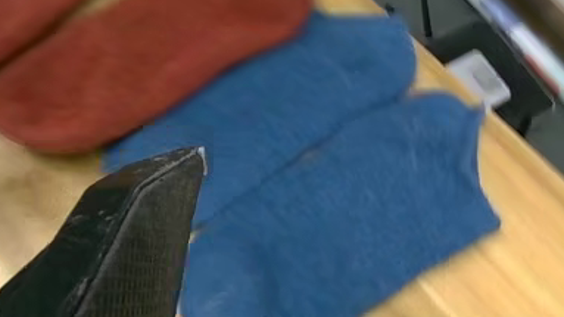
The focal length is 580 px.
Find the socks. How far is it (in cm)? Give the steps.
Position in the image: (327, 220)
Edges: (295, 160), (386, 298)
Apparent span = √((386 − 295)² + (298 − 160)²) = 165 px
True span ≈ 7.7 cm
Distance from the camera = focal length × true span ÷ apparent span = 580 × 7.7 ÷ 165 = 27.1 cm
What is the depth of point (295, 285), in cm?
25.6
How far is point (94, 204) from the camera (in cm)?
7.5
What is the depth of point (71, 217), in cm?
7.3
